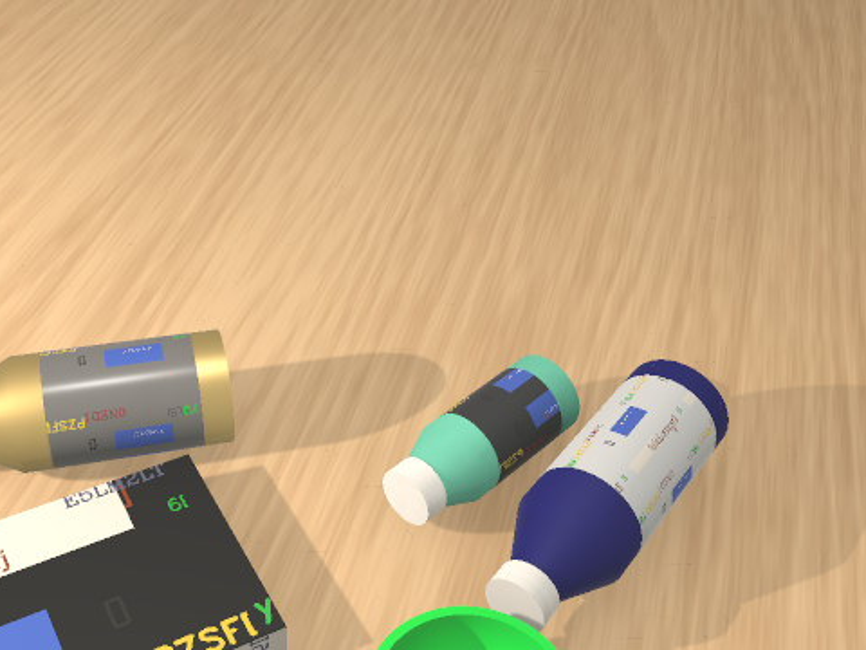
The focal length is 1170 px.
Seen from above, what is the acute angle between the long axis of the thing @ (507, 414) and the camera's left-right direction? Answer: 47 deg
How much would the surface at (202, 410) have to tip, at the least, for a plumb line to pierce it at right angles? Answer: 68 deg
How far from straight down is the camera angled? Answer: 49 deg
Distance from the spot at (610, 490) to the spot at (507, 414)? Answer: 7.1 cm
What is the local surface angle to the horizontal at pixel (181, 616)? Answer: 0 deg
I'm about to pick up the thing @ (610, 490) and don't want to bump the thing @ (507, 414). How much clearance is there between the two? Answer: 1.1 cm
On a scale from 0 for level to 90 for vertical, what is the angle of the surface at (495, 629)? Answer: 82 deg
